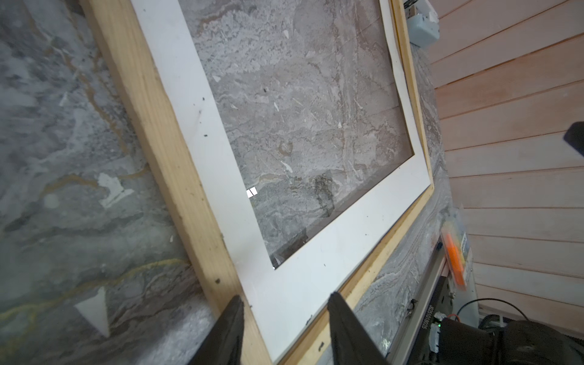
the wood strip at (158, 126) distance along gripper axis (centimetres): 3.3
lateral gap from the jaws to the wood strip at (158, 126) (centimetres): left: 5.6
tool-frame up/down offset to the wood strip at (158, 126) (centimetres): up: 7.0
